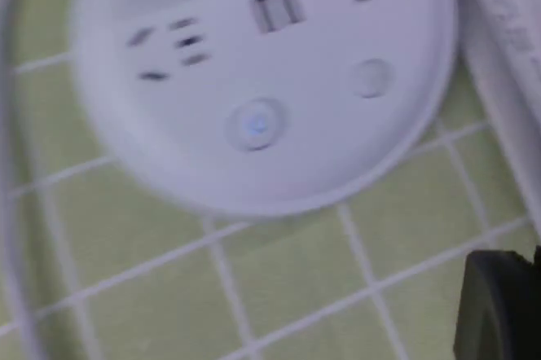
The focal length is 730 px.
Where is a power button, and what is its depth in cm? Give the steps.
Position in the image: (254, 124)
Opposite edges: (229, 125), (283, 125)
Size in pixels = 283 - 229 = 54 px
Physical size ≈ 1.8 cm
Distance from the camera = focal length · physical size / size in pixels = 730 · 1.8 / 54 = 24.3 cm
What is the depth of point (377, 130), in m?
0.248
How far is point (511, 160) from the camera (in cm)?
27.2
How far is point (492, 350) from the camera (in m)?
0.100
